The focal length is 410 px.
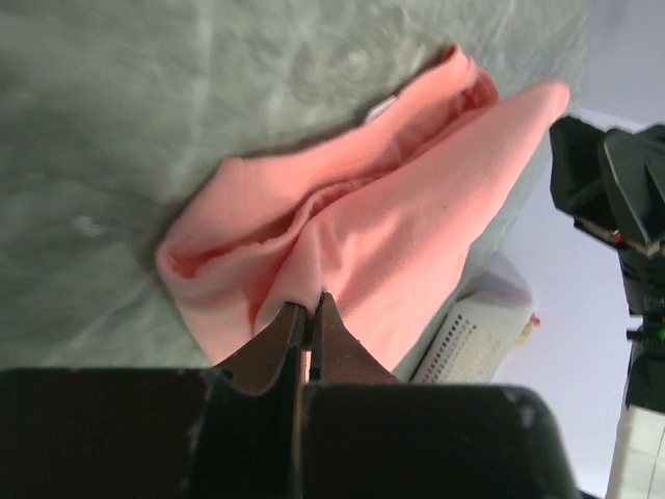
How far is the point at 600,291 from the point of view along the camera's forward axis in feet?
2.389

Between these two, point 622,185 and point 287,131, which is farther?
point 622,185

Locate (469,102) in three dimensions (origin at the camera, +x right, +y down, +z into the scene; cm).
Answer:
(8.0, -8.6, 23.3)

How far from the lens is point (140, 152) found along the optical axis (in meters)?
0.113

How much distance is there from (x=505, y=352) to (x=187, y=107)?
57.6cm

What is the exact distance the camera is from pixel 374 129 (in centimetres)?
19.1

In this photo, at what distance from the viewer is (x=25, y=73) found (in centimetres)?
8.4

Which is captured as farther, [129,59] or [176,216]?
[176,216]

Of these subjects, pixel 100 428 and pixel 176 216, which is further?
pixel 176 216

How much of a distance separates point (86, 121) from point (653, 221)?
0.309 m

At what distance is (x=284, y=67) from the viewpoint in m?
0.138

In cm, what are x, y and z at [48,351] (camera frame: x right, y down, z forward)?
(-8.5, 3.0, 12.1)

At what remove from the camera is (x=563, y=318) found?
759mm

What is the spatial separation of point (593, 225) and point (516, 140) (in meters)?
0.140

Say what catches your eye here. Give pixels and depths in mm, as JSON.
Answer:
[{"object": "pink cloth", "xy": [406, 198], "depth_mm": 169}]

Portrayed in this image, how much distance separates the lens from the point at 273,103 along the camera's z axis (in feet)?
0.470

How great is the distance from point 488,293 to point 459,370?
0.729 feet

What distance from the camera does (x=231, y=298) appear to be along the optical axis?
145mm
